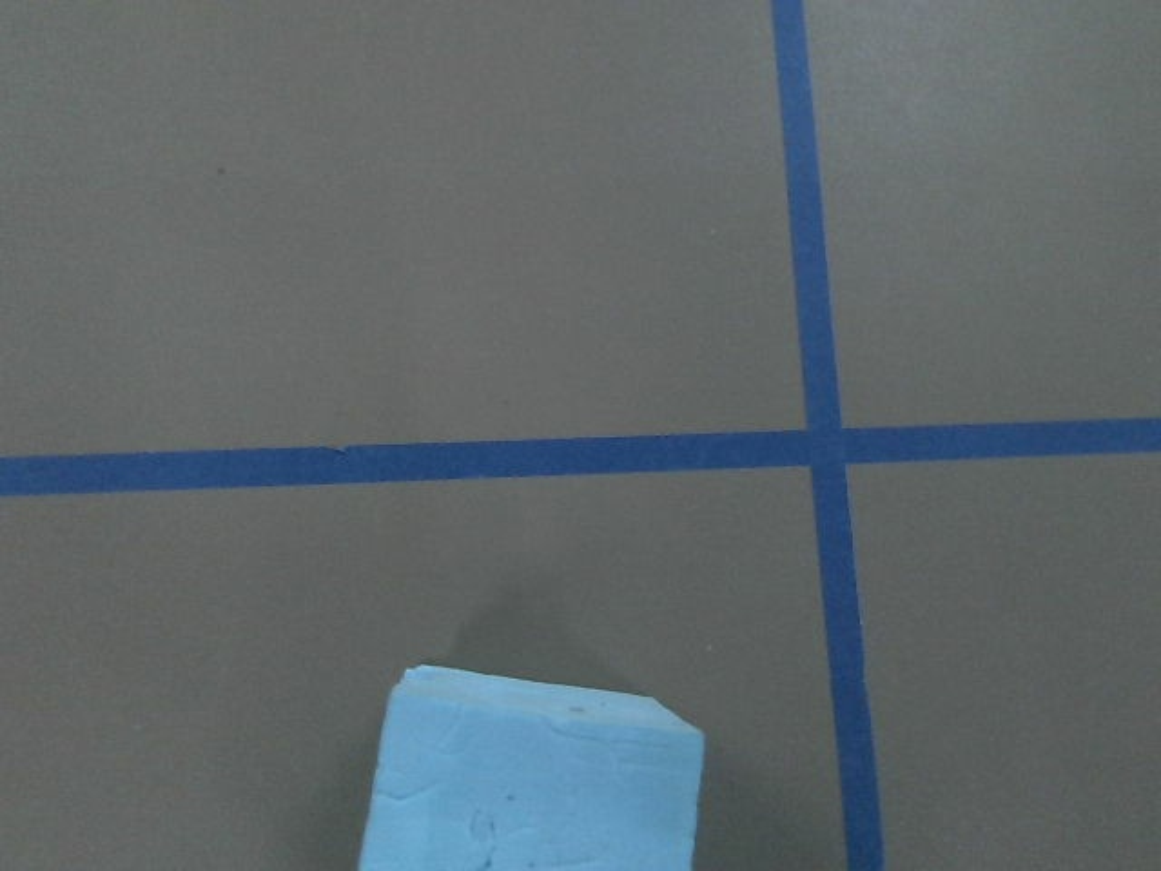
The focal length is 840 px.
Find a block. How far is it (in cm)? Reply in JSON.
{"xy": [505, 772], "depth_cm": 15.8}
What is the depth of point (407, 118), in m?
0.239
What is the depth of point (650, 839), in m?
0.159
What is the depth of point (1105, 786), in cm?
23.1
